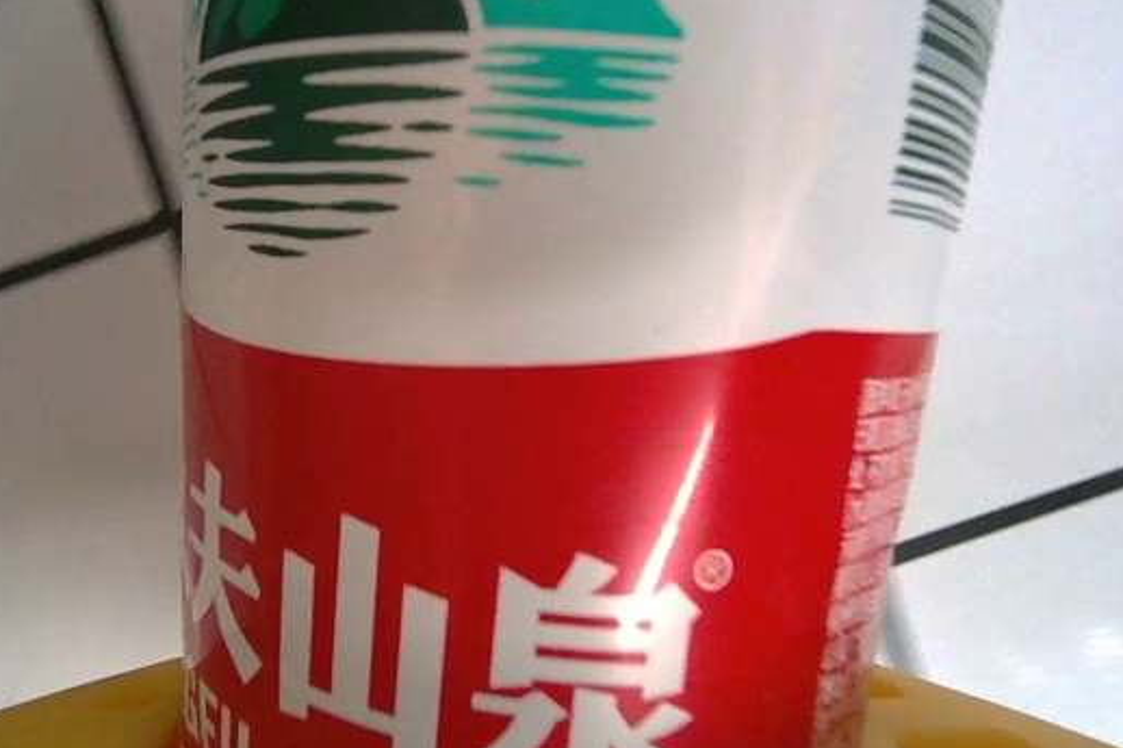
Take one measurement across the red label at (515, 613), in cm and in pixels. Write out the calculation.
Real size ≈ 4.9 cm
Edge pixels: (187, 608), (874, 619)
Size in the image = √((874 - 187)² + (619 - 608)²) = 687 px
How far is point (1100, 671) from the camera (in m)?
0.155
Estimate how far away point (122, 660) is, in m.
0.156
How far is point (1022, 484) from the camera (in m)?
0.154
